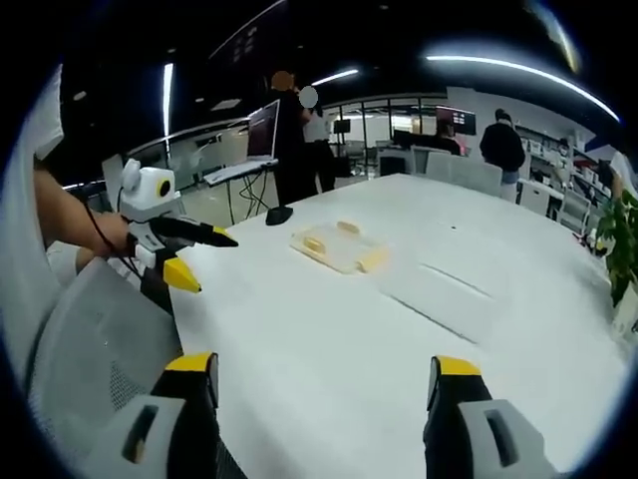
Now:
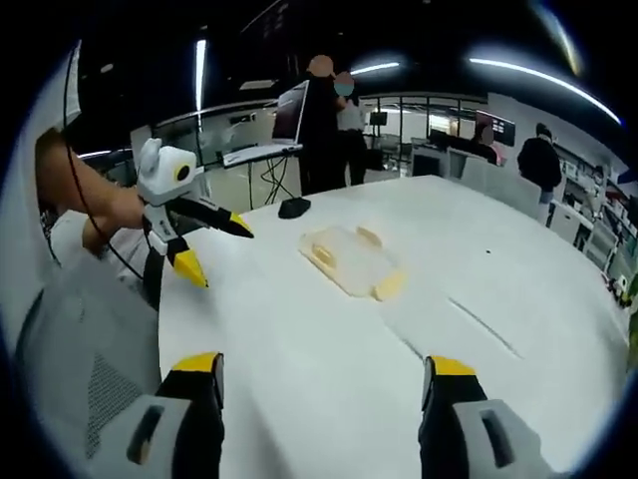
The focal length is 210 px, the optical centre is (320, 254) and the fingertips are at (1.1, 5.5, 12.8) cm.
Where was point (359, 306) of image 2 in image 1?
[349, 280]
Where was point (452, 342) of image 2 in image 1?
[433, 296]
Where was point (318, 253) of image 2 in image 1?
[309, 244]
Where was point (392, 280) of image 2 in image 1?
[374, 257]
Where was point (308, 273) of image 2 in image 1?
[301, 263]
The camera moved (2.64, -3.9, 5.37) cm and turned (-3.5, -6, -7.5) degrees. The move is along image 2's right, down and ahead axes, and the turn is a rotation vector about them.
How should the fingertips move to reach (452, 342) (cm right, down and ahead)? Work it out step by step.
Match in image 1: (433, 296)
Lens distortion: too large to triangulate
Depth ≈ 19.6 cm
Right of the camera ≈ 15.4 cm
Down from the camera ≈ 10.3 cm
Offset = (right, down, depth) − fingertips = (15.4, 10.3, 19.6) − (1.1, 5.5, 12.8) = (14.3, 4.8, 6.8) cm
Would the fingertips close on that exact spot? no
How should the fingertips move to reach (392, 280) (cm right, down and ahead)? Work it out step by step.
Match in image 1: (374, 257)
Lens distortion: small
With the camera's turn undone = (374, 257) rotated by (3.5, 6, 7.5) degrees = (398, 253)
Shift in y = 253 − 280 = -27 px
Pixels from centre = 253 − 254 = -1 px
Depth = (focal length × move down − pixels from centre × move ahead) / shift = (210 × (-3.9) − (-1) × 5.37) / (-27) = (-819 − (-5.37)) / (-27) = -813.63 / (-27) = 30.1 cm
Right of the camera ≈ 10.7 cm
Down from the camera ≈ 3.9 cm
Offset = (right, down, depth) − fingertips = (10.7, 3.9, 30.1) − (1.1, 5.5, 12.8) = (9.6, -1.6, 17.3) cm
Would the fingertips close on that exact spot? no
